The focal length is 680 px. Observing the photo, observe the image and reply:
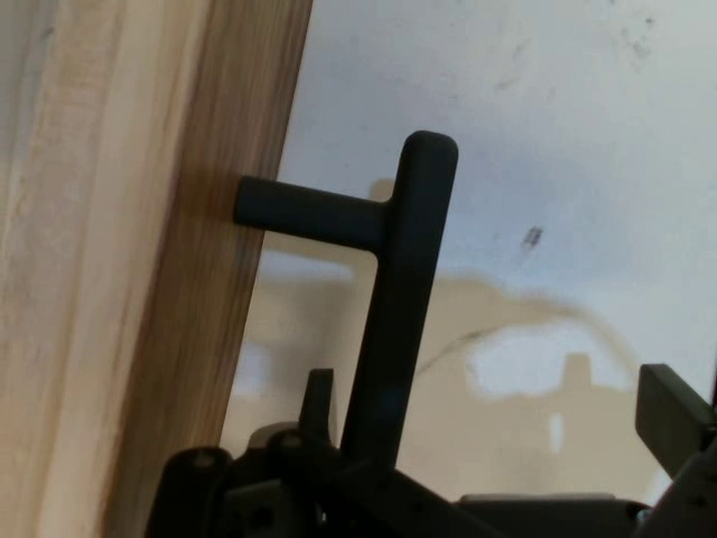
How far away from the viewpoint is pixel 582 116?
0.247m

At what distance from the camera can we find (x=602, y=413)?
0.794 ft

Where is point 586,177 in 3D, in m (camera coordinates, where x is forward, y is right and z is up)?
(0.246, 0.082, 0.033)

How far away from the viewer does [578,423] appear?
0.242 metres

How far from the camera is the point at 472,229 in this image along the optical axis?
246 millimetres

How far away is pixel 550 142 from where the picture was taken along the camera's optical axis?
0.809 ft

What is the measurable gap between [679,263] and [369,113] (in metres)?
0.124

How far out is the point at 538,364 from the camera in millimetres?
243

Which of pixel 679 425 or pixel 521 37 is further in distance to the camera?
pixel 521 37

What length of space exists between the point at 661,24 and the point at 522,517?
0.207 m

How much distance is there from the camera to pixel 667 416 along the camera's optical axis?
0.155m

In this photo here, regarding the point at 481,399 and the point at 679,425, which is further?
the point at 481,399

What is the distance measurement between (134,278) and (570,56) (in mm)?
191

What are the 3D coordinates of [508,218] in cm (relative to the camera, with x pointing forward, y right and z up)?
(24.6, 5.4, 1.8)

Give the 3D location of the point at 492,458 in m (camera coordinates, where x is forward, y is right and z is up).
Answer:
(0.242, 0.047, -0.068)

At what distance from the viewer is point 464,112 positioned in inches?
9.76

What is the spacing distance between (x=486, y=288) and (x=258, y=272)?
83 millimetres

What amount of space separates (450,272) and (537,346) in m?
0.040

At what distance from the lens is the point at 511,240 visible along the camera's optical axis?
245 mm

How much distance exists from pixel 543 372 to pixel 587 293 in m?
0.033

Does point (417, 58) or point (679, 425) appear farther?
point (417, 58)
